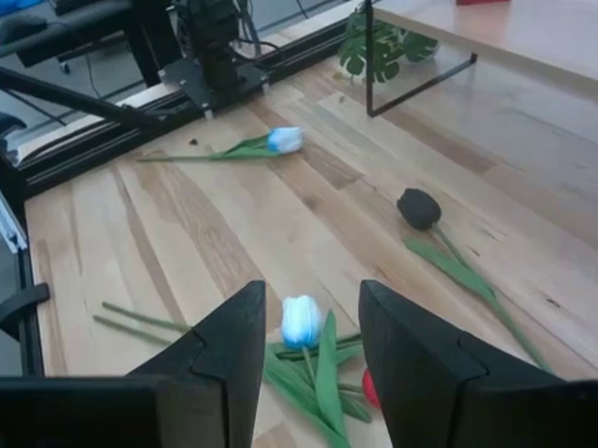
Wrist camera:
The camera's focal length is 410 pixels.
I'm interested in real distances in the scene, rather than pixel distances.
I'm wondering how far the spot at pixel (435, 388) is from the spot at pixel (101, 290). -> 446 millimetres
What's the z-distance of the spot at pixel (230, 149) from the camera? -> 566 millimetres
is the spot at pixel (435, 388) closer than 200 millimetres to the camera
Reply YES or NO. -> YES
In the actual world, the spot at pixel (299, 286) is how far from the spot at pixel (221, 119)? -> 349 millimetres
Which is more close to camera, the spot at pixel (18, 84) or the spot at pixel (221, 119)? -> The spot at pixel (18, 84)
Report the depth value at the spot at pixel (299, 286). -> 402 millimetres
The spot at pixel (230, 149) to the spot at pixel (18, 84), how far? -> 279 millimetres
